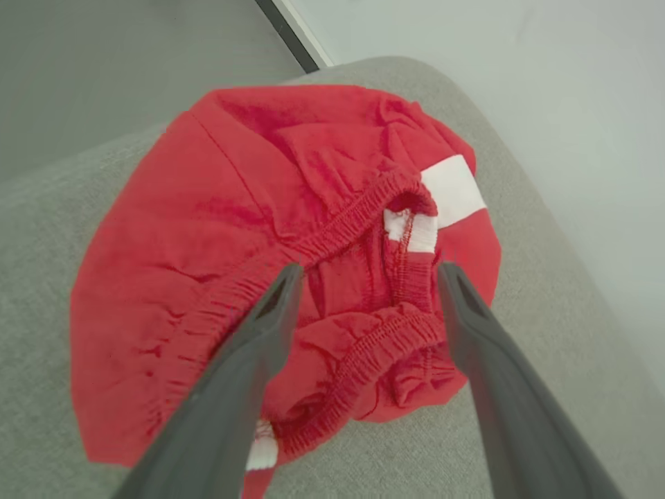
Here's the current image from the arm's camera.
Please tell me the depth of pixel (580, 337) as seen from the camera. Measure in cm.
That's 28.3 centimeters.
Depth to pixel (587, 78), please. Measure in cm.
Somewhere near 33.1 centimeters.
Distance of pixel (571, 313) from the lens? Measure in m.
Maybe 0.292 meters.
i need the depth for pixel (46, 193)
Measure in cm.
The depth is 16.8 centimeters.
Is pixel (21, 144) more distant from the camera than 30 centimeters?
Yes.
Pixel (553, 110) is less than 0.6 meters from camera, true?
Yes.
